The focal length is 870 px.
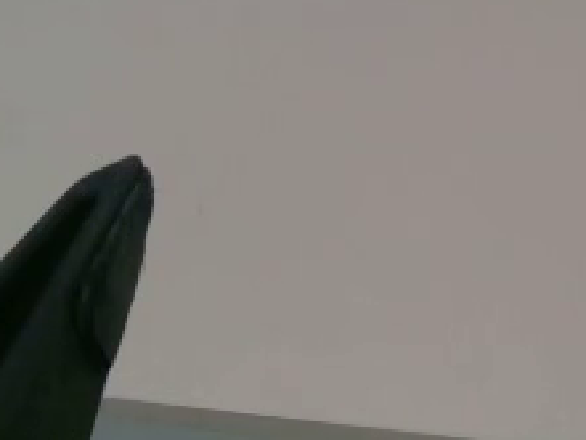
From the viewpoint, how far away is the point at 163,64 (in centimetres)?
58.3

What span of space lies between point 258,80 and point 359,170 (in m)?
0.12

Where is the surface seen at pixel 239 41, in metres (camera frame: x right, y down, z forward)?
(-0.035, -0.122, 0.598)

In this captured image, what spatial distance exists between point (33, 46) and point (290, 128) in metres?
0.22

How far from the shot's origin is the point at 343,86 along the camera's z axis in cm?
53.9

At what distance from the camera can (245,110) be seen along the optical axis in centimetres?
53.3

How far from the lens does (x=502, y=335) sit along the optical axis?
0.38 m

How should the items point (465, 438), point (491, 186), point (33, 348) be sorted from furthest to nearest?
point (491, 186) > point (465, 438) > point (33, 348)

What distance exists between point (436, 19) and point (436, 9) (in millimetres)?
18

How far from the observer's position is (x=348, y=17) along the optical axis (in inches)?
23.97

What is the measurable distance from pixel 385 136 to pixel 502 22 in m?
0.15

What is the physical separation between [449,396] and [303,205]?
142mm

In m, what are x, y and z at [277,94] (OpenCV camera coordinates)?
(-0.009, -0.078, 0.542)

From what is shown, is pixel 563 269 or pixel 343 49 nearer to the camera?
pixel 563 269

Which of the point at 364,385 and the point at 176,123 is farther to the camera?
the point at 176,123

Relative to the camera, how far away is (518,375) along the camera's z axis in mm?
360

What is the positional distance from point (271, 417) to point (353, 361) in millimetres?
42

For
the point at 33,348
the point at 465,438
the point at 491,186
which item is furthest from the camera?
the point at 491,186

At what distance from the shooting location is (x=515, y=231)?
1.389 ft

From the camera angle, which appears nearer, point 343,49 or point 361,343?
point 361,343

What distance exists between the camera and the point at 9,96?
576mm

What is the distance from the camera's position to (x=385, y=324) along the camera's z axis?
389mm

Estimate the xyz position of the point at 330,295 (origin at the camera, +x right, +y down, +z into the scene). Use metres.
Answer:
(0.018, 0.035, 0.408)
